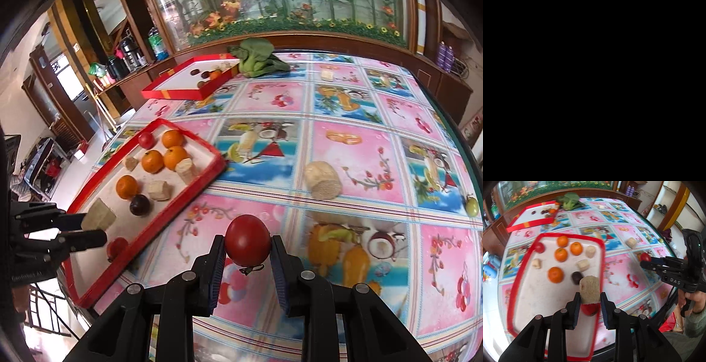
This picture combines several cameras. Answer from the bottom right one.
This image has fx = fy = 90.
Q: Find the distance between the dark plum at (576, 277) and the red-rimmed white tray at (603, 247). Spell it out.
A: eleven centimetres
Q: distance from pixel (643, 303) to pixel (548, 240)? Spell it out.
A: thirty-three centimetres
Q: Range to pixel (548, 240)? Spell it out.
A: twenty-four centimetres
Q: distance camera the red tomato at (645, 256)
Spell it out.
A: sixteen centimetres
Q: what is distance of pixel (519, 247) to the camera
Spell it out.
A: twenty-two centimetres
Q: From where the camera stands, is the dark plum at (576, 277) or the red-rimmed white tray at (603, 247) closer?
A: the dark plum
